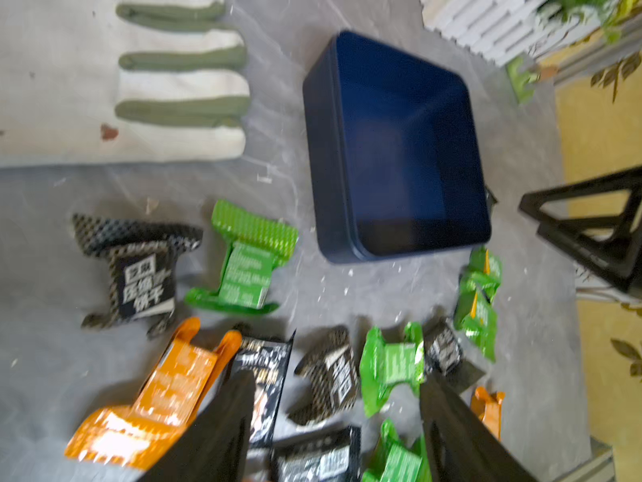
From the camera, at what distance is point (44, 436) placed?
0.526ft

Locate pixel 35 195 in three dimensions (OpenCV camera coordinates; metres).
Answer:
(-0.172, -0.026, 0.169)

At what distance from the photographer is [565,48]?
565mm

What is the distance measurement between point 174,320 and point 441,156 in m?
0.334

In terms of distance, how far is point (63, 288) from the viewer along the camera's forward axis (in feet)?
0.559

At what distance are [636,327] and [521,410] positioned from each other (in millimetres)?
323

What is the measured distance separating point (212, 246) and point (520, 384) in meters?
0.447

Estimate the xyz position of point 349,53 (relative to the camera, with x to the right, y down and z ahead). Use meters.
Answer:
(0.028, -0.165, 0.248)

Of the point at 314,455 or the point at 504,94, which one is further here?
the point at 504,94

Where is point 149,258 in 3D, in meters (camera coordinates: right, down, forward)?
(-0.108, 0.010, 0.176)

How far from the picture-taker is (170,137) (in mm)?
197

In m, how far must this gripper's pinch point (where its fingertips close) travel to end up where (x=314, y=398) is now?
0.139

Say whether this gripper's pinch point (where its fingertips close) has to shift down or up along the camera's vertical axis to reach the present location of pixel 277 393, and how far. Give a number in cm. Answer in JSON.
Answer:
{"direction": "down", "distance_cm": 5.8}

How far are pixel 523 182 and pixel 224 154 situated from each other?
499 mm

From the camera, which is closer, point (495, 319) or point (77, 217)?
point (77, 217)

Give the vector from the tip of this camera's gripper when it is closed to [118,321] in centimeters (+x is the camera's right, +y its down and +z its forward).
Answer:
(-12.4, -0.4, 7.0)

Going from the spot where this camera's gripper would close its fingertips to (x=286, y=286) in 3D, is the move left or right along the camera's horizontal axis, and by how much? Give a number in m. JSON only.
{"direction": "left", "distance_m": 0.034}

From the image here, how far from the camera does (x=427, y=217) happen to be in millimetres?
324

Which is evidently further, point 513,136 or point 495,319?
point 513,136

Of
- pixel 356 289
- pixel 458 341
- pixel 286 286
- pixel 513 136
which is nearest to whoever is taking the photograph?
pixel 286 286

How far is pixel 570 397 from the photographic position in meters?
0.440

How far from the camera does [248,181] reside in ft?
0.753

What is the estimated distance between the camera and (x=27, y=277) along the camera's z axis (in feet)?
0.537

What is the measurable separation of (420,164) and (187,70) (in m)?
0.260

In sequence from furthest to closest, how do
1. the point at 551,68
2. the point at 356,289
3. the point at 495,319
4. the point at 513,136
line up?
the point at 551,68 > the point at 513,136 > the point at 495,319 > the point at 356,289

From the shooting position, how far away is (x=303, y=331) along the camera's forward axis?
237mm

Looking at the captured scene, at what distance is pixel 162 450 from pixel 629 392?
0.736 meters
